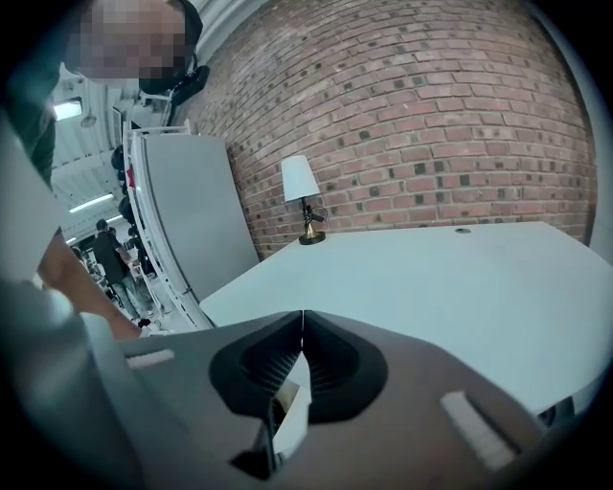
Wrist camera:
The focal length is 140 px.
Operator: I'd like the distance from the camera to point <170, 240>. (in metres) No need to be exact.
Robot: 0.56 metres.
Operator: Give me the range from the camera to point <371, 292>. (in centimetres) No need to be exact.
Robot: 27 centimetres.
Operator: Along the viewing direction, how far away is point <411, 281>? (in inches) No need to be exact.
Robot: 10 inches.
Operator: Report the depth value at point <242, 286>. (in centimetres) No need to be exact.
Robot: 43 centimetres.
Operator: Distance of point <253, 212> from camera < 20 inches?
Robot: No.
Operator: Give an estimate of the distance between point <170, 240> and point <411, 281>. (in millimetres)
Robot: 922 millimetres.
